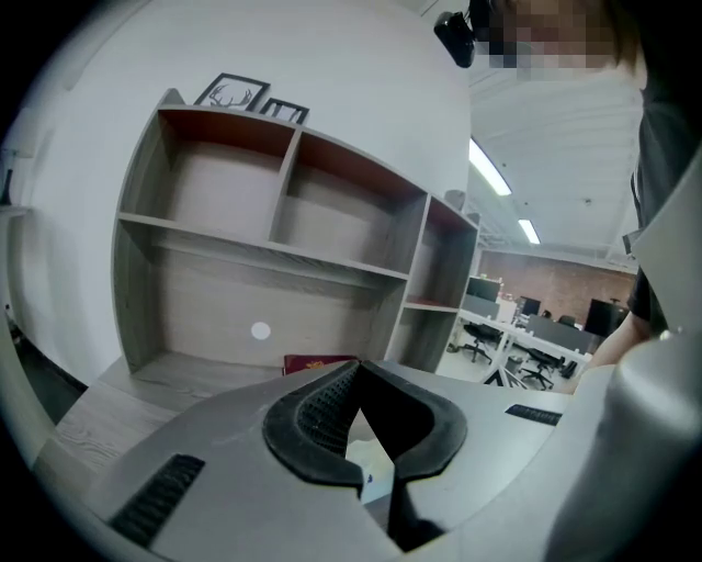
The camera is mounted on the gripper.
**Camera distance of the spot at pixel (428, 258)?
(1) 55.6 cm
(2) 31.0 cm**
1

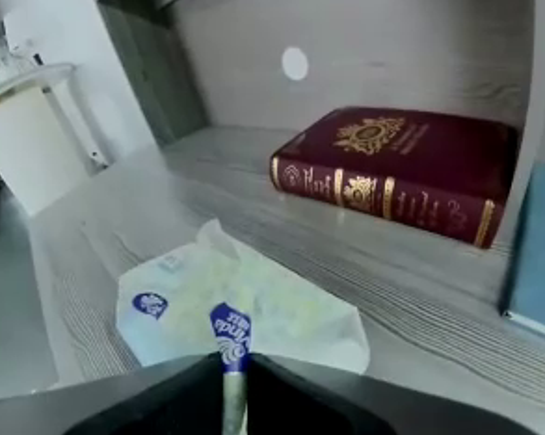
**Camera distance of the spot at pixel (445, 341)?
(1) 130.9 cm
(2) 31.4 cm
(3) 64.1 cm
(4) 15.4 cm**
4

